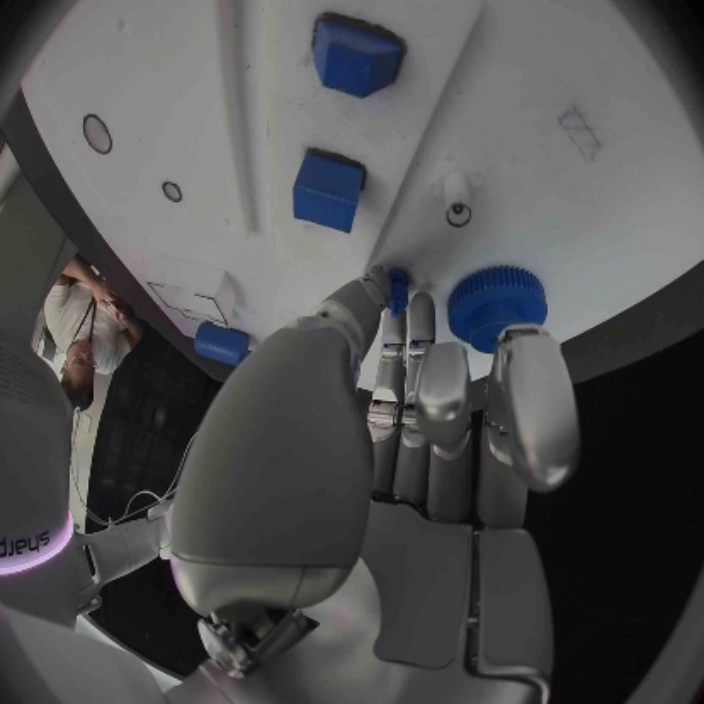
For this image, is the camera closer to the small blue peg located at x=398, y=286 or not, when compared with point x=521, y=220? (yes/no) No
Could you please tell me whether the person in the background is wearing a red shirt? No, the shirt is white.
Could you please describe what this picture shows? A grey robotic hand is holding a small blue piece over a white surface with several other blue parts on it, while a person appears upside down in the background.
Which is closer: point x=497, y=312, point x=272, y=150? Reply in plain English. Point x=272, y=150 is nearer.
